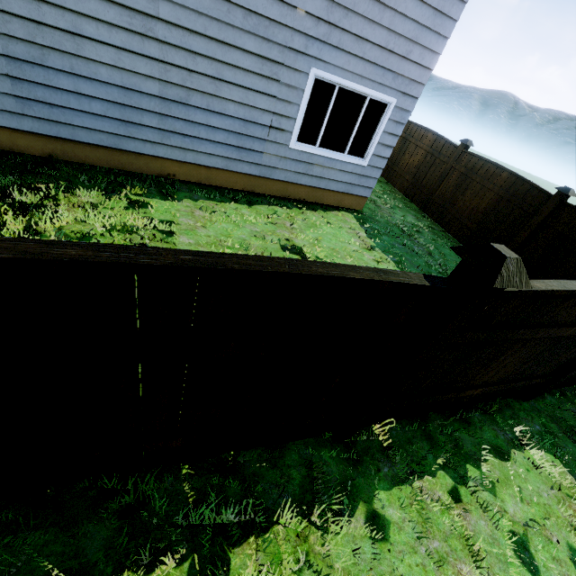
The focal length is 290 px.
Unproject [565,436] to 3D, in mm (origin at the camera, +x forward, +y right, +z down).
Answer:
(3834, 3696, 1971)

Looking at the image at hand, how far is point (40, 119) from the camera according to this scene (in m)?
4.66

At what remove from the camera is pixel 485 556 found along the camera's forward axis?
237cm

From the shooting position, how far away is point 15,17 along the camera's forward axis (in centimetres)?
388

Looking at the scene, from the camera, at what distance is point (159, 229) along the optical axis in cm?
455

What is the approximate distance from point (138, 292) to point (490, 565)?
3.53m

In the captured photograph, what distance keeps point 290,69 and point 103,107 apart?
10.7ft

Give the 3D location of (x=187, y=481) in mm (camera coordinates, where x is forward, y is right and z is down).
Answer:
(2234, -779, 1498)

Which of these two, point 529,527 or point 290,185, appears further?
point 290,185

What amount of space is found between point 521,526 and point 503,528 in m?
0.23

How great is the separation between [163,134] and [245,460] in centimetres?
547

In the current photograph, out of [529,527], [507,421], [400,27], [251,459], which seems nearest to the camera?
[251,459]

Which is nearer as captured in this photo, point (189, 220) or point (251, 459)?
point (251, 459)

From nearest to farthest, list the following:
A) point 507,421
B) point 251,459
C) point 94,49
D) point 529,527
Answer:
point 251,459, point 529,527, point 507,421, point 94,49

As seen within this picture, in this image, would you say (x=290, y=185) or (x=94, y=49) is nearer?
(x=94, y=49)

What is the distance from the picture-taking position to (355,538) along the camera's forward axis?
7.55 ft

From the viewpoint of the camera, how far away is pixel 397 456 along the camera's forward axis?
2863 millimetres

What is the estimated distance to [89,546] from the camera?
72.8 inches

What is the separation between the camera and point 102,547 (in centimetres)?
186

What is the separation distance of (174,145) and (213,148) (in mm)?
726

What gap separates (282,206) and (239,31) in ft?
9.96

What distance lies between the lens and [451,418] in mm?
3297

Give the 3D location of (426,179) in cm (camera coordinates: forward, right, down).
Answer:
(943, 452, -355)
